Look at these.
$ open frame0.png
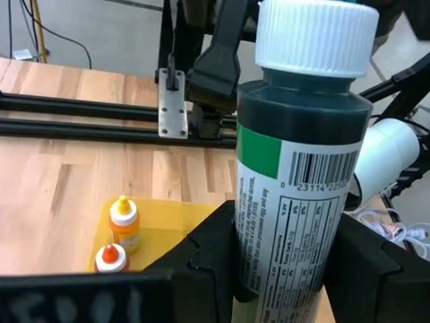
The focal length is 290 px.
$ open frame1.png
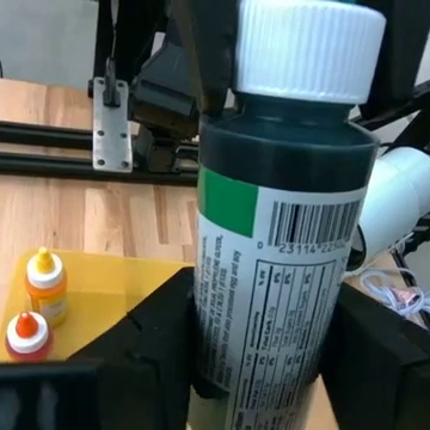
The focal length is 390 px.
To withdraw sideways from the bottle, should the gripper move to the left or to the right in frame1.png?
right
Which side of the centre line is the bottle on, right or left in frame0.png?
right
